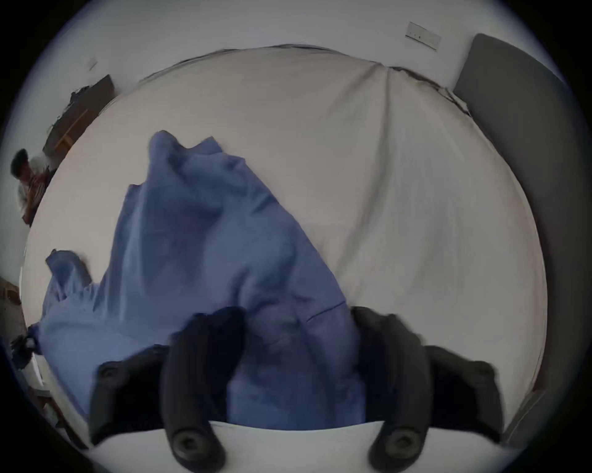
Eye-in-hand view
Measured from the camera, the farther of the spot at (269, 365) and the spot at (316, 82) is the spot at (316, 82).
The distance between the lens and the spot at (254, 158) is 15.3 cm.
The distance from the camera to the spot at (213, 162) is 13.2 cm.
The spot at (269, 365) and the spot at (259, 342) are 1.6 cm apart.
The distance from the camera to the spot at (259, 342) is 9.5 cm.
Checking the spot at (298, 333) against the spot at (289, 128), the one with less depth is the spot at (298, 333).
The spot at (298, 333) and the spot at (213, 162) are 14.8 cm apart.
